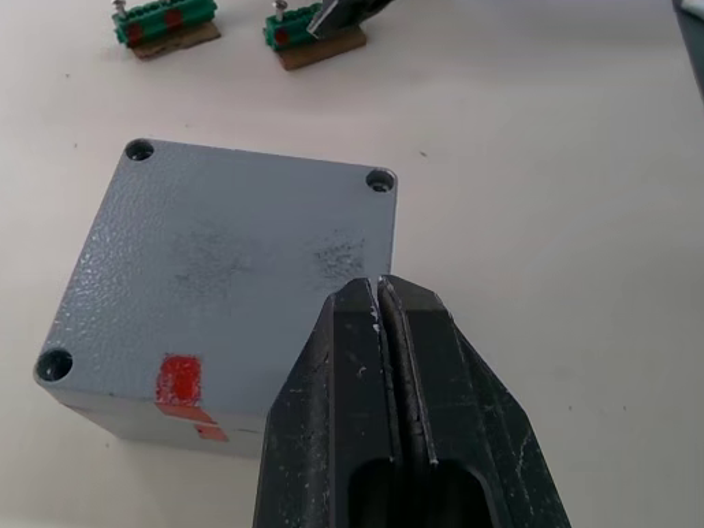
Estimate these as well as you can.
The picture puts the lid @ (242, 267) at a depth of 5.0in.
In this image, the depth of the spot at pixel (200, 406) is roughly 4.3in.
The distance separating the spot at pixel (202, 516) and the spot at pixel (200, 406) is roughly 2.2in.
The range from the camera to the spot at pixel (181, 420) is 4.8in.
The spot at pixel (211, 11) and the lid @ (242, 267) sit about 6.7in from each other.
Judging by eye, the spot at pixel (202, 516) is 5.8in from the camera.
